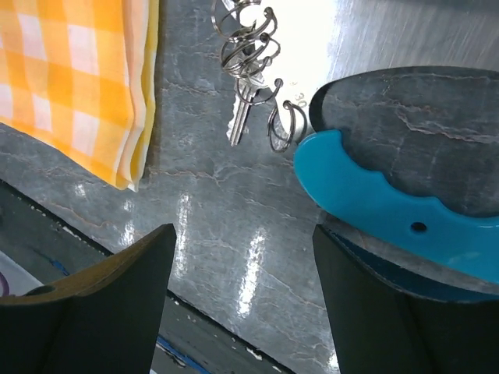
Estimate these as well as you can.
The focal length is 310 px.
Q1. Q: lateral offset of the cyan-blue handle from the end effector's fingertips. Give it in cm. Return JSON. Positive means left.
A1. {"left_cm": -4.8}

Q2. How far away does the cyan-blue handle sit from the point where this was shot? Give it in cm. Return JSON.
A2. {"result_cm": 13.0}

